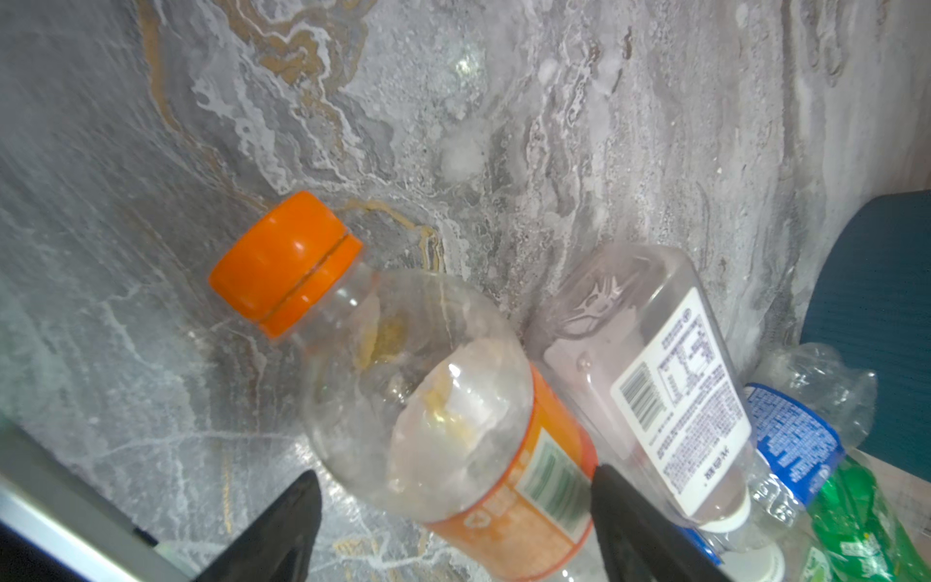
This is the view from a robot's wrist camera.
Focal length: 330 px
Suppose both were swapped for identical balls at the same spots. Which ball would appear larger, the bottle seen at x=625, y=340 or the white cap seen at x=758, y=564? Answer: the bottle
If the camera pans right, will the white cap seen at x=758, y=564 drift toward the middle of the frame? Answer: yes
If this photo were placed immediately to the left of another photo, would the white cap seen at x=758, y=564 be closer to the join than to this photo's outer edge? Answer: yes
